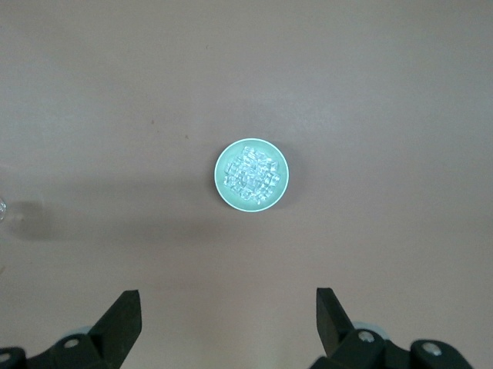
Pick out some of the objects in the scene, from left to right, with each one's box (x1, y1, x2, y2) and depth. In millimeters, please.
1. clear glass object: [0, 198, 7, 222]; 598 mm
2. mint green bowl: [214, 138, 289, 212]; 552 mm

